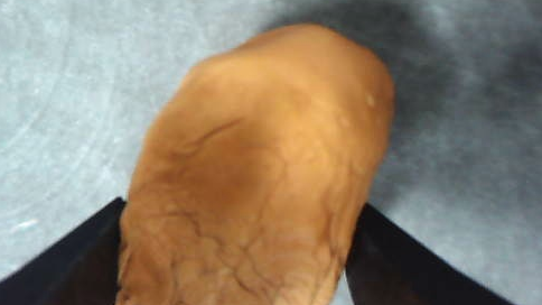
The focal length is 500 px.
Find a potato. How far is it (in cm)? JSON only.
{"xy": [262, 154], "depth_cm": 9.4}
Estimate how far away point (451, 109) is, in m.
0.12
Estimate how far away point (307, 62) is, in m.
0.10
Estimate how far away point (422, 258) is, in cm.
8.9
